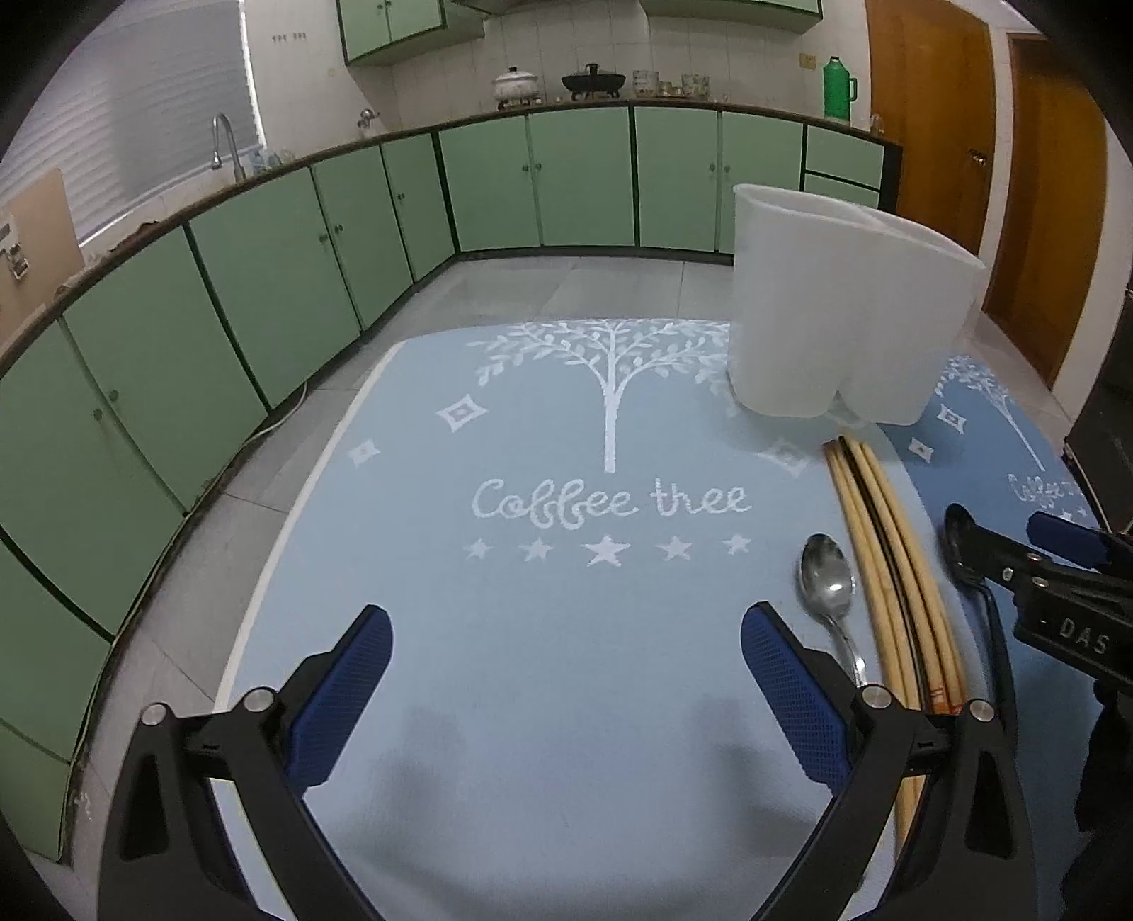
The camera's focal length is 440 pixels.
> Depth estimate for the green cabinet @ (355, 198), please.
47.8 in
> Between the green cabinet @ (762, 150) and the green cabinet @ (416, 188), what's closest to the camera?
the green cabinet @ (762, 150)
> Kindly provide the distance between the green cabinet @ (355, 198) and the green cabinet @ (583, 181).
38.9 in
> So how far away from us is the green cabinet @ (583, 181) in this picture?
63.3 in
